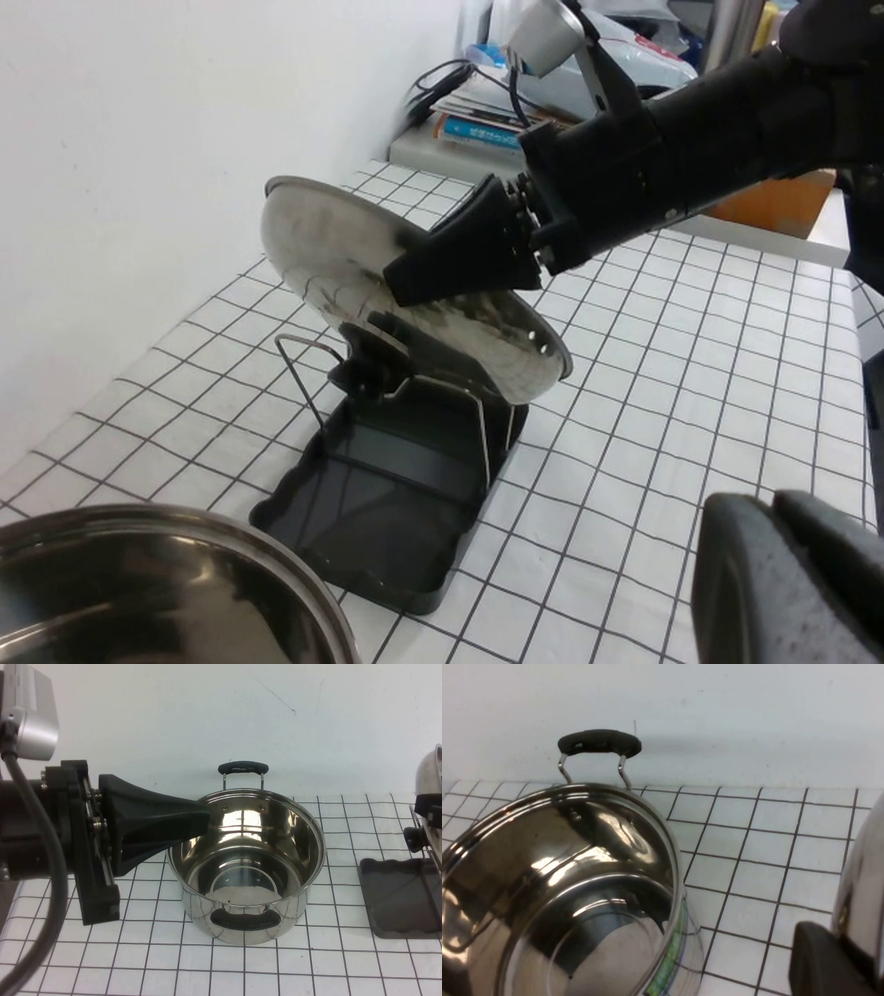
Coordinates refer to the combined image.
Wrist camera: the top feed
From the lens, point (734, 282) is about 899 millimetres away.
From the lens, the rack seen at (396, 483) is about 610 millimetres away.
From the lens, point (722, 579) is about 99 millimetres away.
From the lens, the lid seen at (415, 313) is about 416 millimetres away.
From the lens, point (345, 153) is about 979 millimetres away.
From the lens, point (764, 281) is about 908 millimetres away.
